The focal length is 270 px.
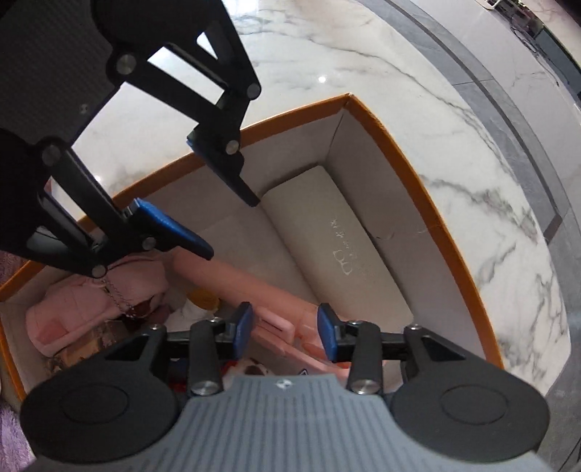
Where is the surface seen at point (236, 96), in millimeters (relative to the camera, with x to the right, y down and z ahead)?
(-24, -71, 115)

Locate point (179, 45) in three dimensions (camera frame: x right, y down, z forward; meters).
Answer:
(-0.040, -0.074, 0.075)

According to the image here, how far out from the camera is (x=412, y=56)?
1.034 feet

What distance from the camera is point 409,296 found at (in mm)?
203

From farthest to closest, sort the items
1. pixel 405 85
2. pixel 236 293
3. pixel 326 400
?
1. pixel 405 85
2. pixel 236 293
3. pixel 326 400

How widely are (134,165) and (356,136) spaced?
8.62 inches

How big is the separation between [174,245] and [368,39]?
40.5 cm

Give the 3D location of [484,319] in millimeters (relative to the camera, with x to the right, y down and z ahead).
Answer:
(118, 45, 127)

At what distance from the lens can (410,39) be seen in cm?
93.3

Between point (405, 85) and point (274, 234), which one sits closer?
point (274, 234)

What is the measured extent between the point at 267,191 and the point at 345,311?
0.12 m

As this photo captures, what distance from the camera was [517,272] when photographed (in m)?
0.25

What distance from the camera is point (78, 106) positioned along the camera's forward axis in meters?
0.06

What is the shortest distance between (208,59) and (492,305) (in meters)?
0.34

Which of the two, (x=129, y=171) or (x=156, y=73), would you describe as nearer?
(x=156, y=73)

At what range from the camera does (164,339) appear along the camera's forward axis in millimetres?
80

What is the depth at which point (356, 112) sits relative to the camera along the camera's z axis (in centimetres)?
15.1

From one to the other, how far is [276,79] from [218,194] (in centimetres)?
18.6

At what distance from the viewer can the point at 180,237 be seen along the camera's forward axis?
132 millimetres

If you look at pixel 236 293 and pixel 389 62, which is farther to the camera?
pixel 389 62

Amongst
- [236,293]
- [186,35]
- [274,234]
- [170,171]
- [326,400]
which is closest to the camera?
[326,400]

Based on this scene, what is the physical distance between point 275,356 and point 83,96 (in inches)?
8.55

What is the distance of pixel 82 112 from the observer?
6.6 cm
